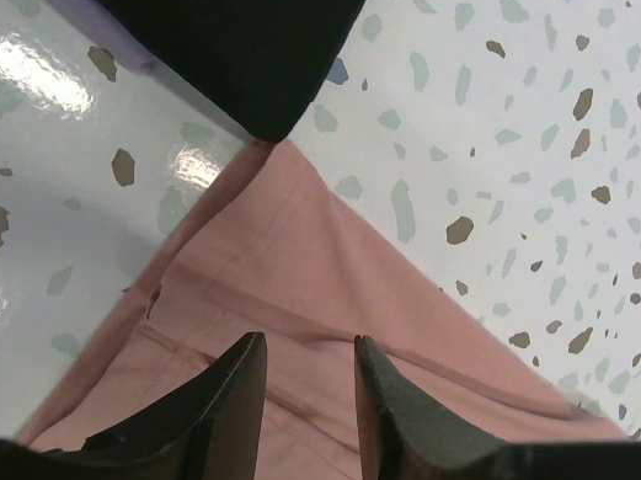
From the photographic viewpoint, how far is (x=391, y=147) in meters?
0.23

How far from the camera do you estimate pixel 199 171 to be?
7.83 inches

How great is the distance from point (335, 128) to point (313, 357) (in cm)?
10.6

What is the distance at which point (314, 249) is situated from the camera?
218 mm

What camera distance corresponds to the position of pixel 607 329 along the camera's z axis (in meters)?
0.33

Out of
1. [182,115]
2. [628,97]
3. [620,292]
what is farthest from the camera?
[620,292]

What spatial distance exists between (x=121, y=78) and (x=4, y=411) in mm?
135

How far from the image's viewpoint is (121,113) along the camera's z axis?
0.18 metres

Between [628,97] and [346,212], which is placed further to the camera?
[628,97]

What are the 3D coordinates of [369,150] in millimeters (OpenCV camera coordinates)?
(23, -42, 229)

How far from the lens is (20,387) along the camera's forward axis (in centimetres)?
18.4

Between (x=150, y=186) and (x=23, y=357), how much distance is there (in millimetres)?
81

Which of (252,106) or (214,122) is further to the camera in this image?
(214,122)

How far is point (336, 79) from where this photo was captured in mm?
216

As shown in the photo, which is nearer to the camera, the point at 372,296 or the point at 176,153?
the point at 176,153

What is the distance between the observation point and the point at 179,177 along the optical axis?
0.643ft

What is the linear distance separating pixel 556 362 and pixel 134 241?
27.3cm

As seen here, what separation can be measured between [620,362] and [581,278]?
9.0cm

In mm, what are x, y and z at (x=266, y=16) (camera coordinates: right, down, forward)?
(-19, -77, 170)

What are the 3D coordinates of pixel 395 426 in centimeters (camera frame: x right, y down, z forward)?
(1.2, 3.1, 7.7)

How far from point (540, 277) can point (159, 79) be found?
0.785ft

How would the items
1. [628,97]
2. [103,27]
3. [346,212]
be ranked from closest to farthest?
[103,27]
[346,212]
[628,97]

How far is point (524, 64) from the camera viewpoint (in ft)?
0.85
